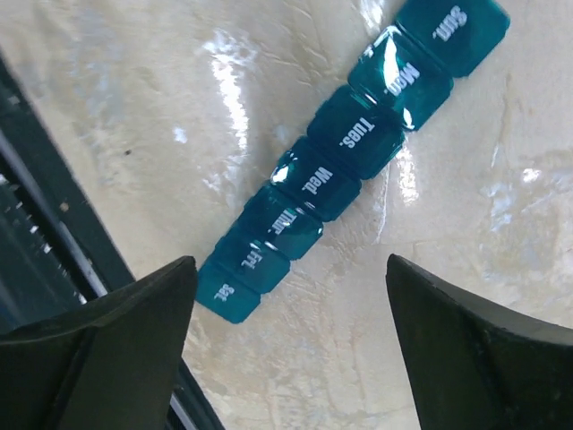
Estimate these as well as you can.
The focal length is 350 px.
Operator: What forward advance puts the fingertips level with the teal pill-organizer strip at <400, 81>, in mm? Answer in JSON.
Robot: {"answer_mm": 58}
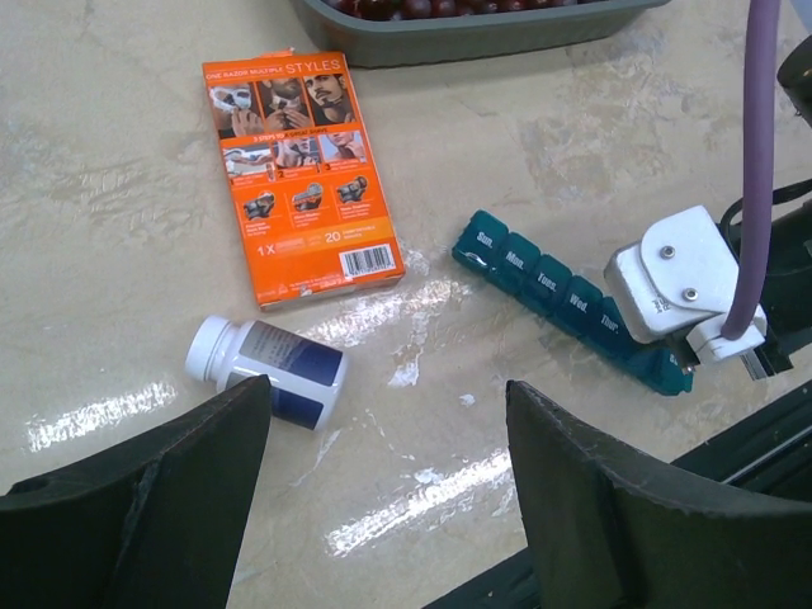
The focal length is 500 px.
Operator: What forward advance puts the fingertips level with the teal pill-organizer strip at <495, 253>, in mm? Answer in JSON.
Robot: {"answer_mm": 185}
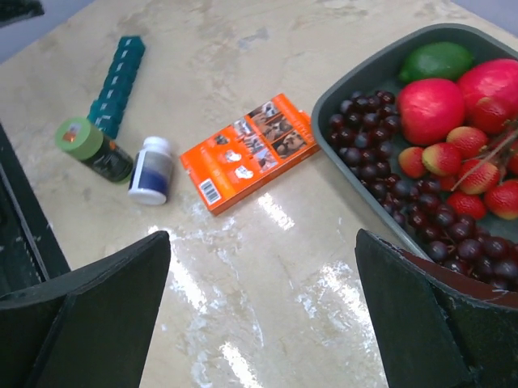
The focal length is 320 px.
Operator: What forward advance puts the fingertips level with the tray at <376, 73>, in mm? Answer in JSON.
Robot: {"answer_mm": 316}
